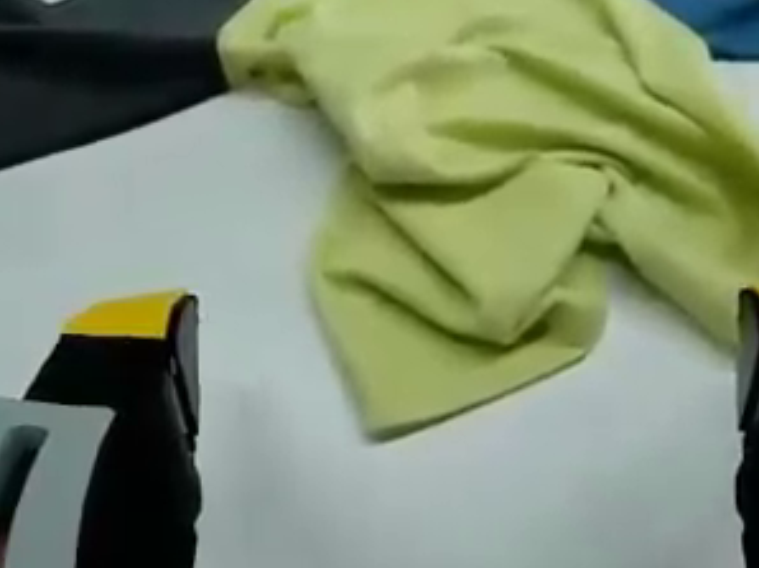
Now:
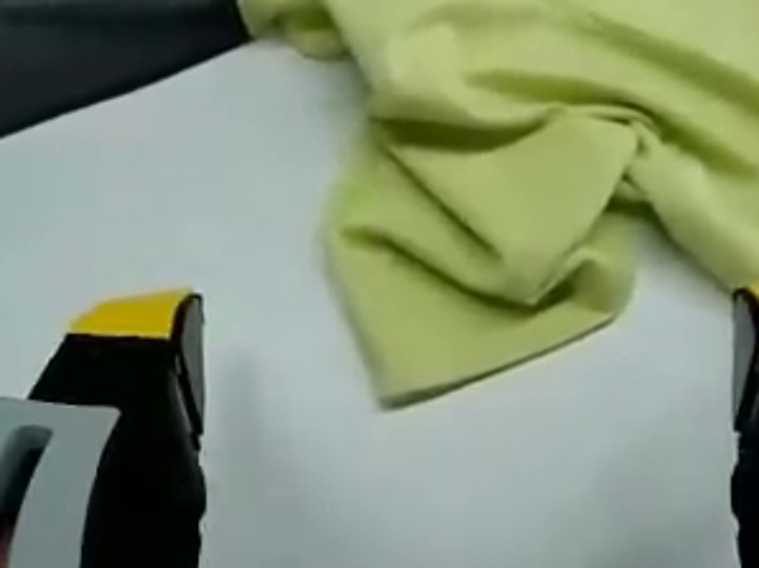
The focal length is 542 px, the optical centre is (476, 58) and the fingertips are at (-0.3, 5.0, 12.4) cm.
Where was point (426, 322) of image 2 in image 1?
[408, 361]
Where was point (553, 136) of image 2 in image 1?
[526, 183]
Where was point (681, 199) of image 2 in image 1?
[649, 240]
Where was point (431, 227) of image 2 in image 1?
[411, 272]
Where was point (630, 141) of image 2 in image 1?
[600, 184]
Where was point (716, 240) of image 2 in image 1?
[685, 278]
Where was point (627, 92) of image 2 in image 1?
[596, 139]
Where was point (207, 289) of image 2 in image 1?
[202, 293]
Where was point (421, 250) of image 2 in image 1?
[402, 294]
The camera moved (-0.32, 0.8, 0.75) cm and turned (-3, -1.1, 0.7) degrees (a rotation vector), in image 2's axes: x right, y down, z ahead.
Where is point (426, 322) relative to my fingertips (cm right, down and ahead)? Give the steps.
In image 1: (408, 361)
Lens distortion: too large to triangulate
Estimated depth ≈ 14.1 cm
Right of the camera ≈ -1.4 cm
Down from the camera ≈ 7.5 cm
Offset = (right, down, depth) - fingertips = (-1.4, 7.5, 14.1) - (-0.3, 5.0, 12.4) = (-1.1, 2.5, 1.7) cm
Between the fingers? no
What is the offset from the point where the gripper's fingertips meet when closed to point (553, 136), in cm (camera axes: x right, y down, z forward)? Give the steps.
In image 1: (526, 183)
Lens distortion: too large to triangulate
Estimated depth ≈ 18.7 cm
Right of the camera = (x - centre x) * depth / focal length = (553 - 476) * 18.7 / 542 = 2.7 cm
Down from the camera = (y - centre y) * depth / focal length = (136 - 58) * 18.7 / 542 = 2.7 cm
Offset = (right, down, depth) - fingertips = (2.7, 2.7, 18.7) - (-0.3, 5.0, 12.4) = (3.0, -2.3, 6.3) cm
Between the fingers? no
